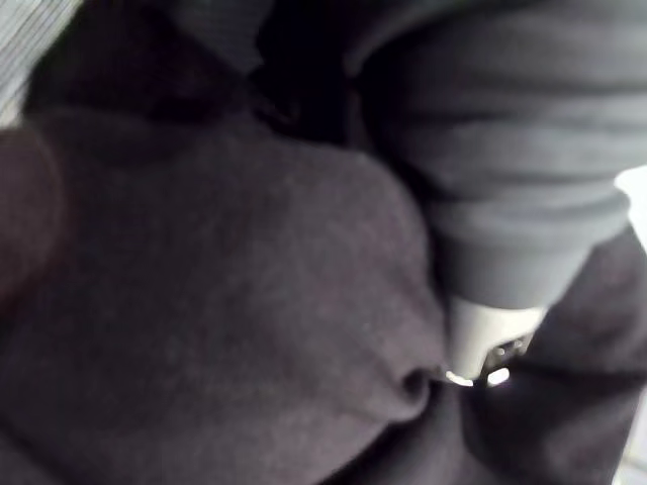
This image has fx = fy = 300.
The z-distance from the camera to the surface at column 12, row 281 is 40mm.
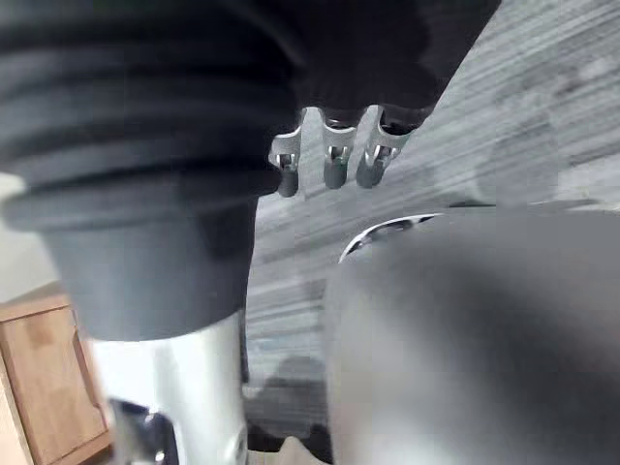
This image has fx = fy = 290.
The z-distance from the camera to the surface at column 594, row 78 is 432mm.
